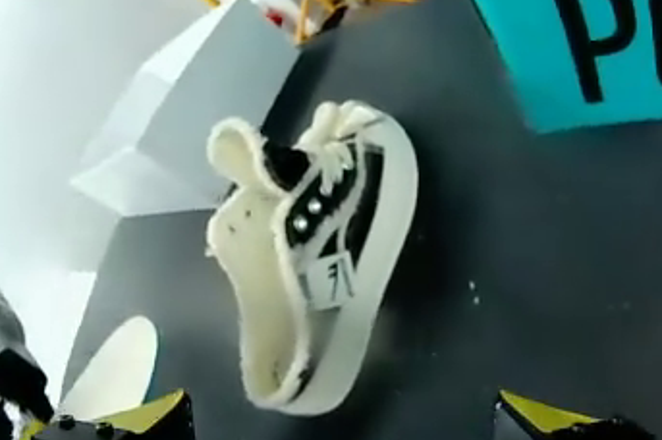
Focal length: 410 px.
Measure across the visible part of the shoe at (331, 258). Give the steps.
True span ≈ 13.8 cm
Edges: (211, 258), (398, 258)
Span in pixels = 398 - 211 = 187 px
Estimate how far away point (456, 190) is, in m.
0.304
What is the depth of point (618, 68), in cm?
19.6
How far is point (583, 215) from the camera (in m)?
0.234
